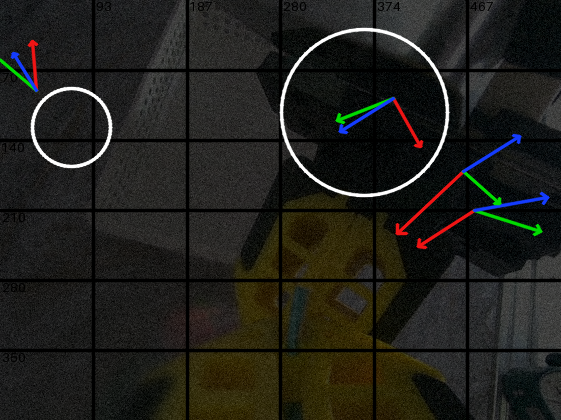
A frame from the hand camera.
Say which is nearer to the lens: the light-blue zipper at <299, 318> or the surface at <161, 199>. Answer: The light-blue zipper at <299, 318> sits closer.
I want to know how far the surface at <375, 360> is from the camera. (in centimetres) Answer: Roughly 6.9 centimetres from the viewpoint.
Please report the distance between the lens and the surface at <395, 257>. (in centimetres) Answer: I'd say 9.4 centimetres.
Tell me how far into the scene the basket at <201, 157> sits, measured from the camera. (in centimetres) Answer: Around 42.7 centimetres.
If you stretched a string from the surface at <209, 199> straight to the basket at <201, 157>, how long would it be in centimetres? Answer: 5.6 centimetres
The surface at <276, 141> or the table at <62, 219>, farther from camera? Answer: Farther: the surface at <276, 141>
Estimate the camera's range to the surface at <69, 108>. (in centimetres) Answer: I'd say 41.2 centimetres.
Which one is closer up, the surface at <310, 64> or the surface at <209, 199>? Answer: Pretty sure it's the surface at <310, 64>.
